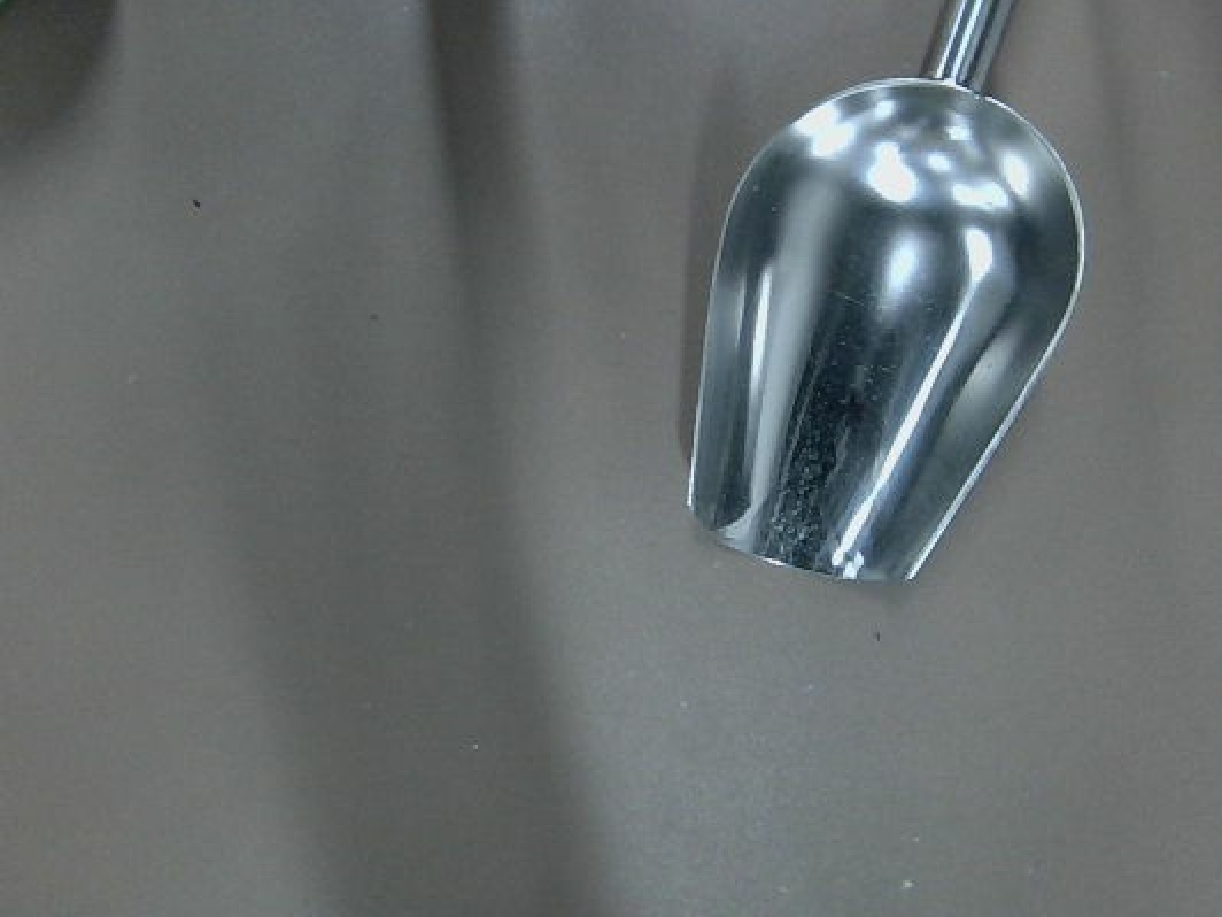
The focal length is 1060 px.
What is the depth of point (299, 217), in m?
0.329
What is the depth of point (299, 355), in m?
0.330
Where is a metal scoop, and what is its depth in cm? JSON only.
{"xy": [903, 251], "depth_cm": 29.4}
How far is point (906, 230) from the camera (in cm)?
29.3
